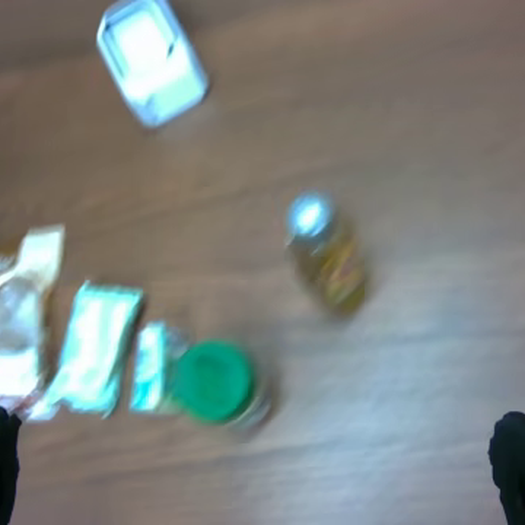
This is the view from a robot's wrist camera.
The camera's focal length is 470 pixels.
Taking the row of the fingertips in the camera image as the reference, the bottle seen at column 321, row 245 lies above it.
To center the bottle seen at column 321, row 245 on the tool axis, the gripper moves 37 mm right and 61 mm down.
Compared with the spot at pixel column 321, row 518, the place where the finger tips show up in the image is higher.
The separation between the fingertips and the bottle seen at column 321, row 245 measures 254 mm.
